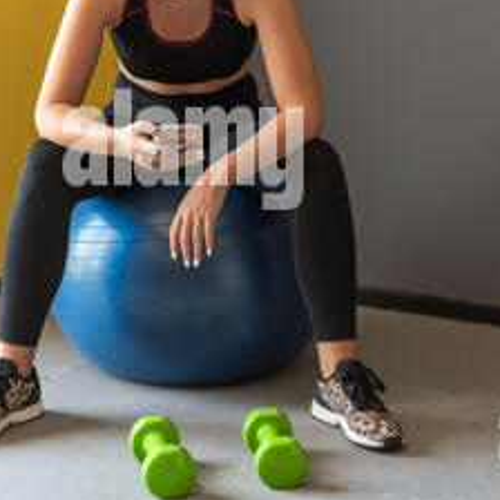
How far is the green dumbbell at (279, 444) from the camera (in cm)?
165.1
